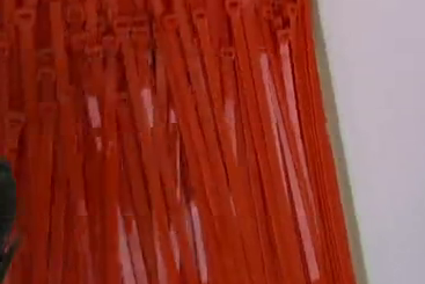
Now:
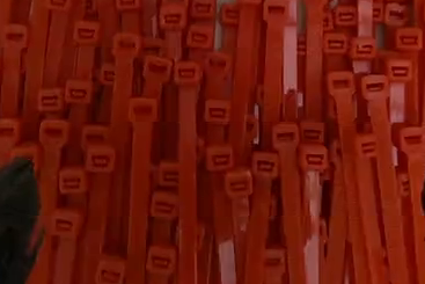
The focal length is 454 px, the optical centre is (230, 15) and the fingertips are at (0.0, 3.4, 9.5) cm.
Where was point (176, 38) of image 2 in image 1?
out of view
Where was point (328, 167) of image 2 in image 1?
[151, 39]
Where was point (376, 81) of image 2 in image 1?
out of view
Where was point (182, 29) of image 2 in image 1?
out of view
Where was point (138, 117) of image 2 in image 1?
[22, 20]
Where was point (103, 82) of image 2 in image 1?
out of view
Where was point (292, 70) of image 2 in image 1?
out of view
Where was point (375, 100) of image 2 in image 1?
out of view
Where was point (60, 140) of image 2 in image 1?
out of view
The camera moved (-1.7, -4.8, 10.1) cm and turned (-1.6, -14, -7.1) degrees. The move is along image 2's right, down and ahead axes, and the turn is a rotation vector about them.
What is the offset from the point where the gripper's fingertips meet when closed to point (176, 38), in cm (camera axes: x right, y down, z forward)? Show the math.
In image 1: out of view, so can't triangulate
Depth: about 16.2 cm
Right of the camera = (x - centre x) * depth / focal length = (176 - 230) * 16.2 / 454 = -1.9 cm
Down from the camera = (y - centre y) * depth / focal length = (38 - 15) * 16.2 / 454 = 0.8 cm
Offset = (right, down, depth) - fingertips = (-1.9, 0.8, 16.2) - (0.0, 3.4, 9.5) = (-1.9, -2.6, 6.7) cm
Between the fingers? no
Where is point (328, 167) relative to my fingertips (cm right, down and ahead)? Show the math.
In image 1: (151, 39)
Lens distortion: small
With the camera's turn undone = (151, 39) rotated by (1.6, 14, 7.1) degrees = (261, 23)
Parallax in y = 23 - 167 = -144 px
Pixels from centre = 23 - 15 = 8 px
Depth = (focal length * move down - pixels from centre * move ahead) / parallax = (454 * (-4.8) - 8 * 10.1) / (-144) = (-2179.2 - 80.8) / (-144) = -2260 / (-144) = 15.7 cm
Right of the camera = (x - centre x) * depth / focal length = (328 - 230) * 15.7 / 454 = 3.4 cm
Down from the camera = (y - centre y) * depth / focal length = (167 - 15) * 15.7 / 454 = 5.3 cm
Offset = (right, down, depth) - fingertips = (3.4, 5.3, 15.7) - (0.0, 3.4, 9.5) = (3.4, 1.9, 6.2) cm
Between the fingers? no
